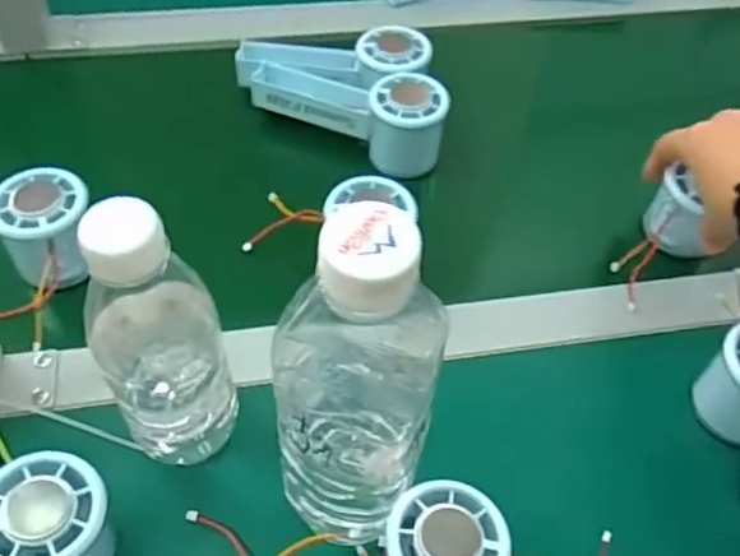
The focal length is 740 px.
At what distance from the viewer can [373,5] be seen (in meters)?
0.697

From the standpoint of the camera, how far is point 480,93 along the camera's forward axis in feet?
4.486

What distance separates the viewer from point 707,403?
1.446 ft

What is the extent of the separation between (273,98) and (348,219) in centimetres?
36.6

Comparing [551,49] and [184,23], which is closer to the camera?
[184,23]

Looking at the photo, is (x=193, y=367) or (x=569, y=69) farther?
(x=569, y=69)

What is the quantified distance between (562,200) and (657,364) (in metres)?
0.942

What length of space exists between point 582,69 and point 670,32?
0.155 metres

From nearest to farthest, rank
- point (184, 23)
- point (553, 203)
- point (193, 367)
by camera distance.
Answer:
point (193, 367)
point (184, 23)
point (553, 203)

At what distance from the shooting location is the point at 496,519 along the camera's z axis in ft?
1.146

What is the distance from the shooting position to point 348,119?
21.98 inches

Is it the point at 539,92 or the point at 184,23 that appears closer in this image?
the point at 184,23

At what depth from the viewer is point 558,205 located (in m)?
1.383

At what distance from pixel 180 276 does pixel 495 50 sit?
1.142 meters

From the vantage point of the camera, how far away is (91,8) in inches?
26.18

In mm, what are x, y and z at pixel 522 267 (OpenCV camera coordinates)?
(294, -21, 1424)

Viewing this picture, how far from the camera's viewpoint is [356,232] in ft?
0.747

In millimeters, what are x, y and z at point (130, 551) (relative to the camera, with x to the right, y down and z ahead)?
(-124, 142, 382)

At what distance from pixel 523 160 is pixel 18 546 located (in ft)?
3.968

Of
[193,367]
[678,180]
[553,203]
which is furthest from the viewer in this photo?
[553,203]

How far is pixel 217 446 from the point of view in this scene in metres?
0.418

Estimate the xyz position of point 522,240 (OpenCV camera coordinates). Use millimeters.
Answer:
(294, -73, 1425)

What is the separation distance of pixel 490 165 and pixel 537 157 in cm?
9.1
